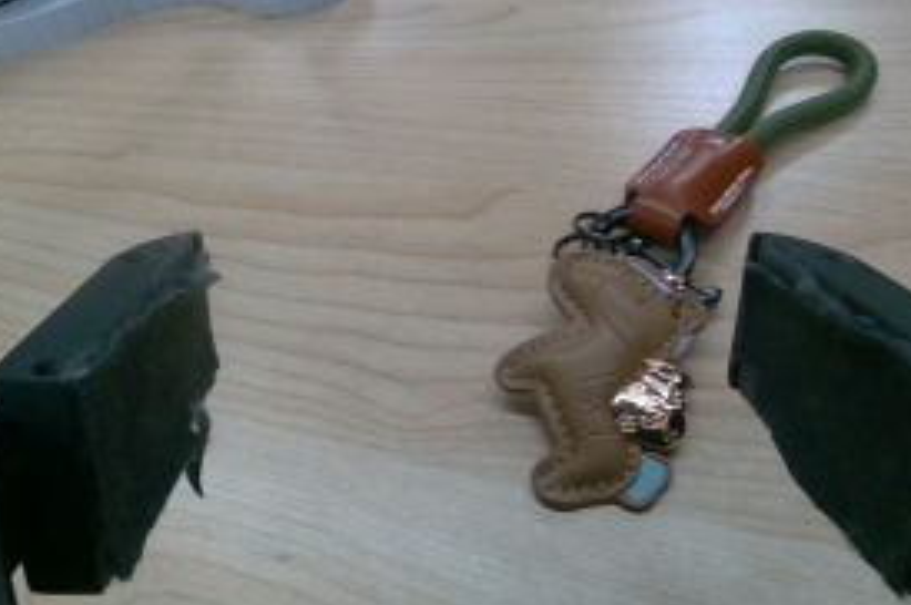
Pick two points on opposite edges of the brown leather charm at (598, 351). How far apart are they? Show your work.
Actual span: about 5.6 cm
Edge pixels: (553, 507), (625, 262)
Span in the image = sqrt((625 - 553)^2 + (507 - 262)^2) = 255 px
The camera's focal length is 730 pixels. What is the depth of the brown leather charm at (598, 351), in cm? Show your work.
Depth = focal length * actual span / span in the image = 730 * 5.6 / 255 = 16.0 cm
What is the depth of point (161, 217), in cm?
22.2
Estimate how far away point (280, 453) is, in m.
0.16
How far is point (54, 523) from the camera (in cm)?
6.6
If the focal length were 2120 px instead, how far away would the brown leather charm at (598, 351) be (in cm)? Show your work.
Depth = focal length * actual span / span in the image = 2120 * 5.6 / 255 = 46.6 cm
